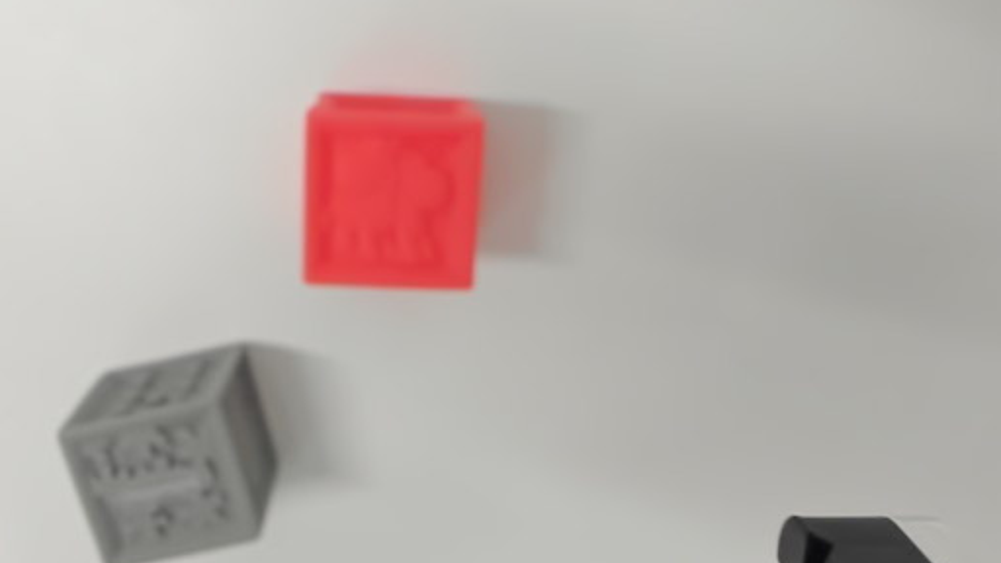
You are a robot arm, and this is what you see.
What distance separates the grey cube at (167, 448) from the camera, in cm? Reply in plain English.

Relative to the camera, the grey cube at (167, 448) sits at a depth of 32.6cm.

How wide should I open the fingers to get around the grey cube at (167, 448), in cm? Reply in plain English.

From the image, the width of the grey cube at (167, 448) is estimated at 6.9cm.

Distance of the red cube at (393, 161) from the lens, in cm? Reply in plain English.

The red cube at (393, 161) lies at roughly 29.9cm from the camera.

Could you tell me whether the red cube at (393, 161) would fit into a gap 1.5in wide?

No

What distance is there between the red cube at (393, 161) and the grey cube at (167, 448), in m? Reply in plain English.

Measured point to point, the red cube at (393, 161) and the grey cube at (167, 448) are 0.121m apart.

